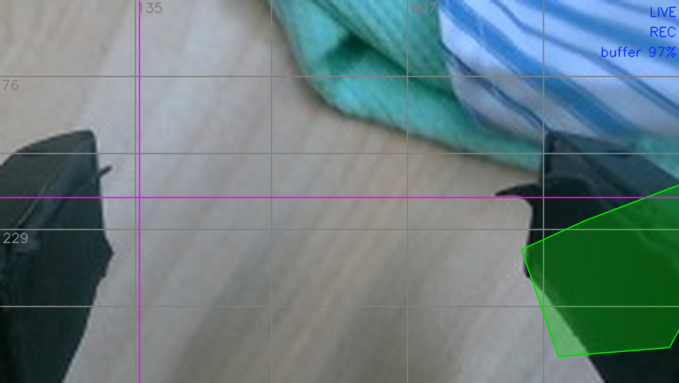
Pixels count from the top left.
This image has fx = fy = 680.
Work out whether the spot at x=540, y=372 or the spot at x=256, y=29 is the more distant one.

the spot at x=256, y=29

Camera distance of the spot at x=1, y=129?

14.1 cm

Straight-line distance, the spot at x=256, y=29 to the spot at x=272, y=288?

6.1 cm

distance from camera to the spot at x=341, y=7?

14.1 cm

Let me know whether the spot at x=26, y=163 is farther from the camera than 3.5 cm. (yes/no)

yes

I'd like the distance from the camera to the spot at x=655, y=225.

7.9 cm

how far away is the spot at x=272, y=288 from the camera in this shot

13.2 cm

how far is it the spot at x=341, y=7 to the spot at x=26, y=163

7.6 cm

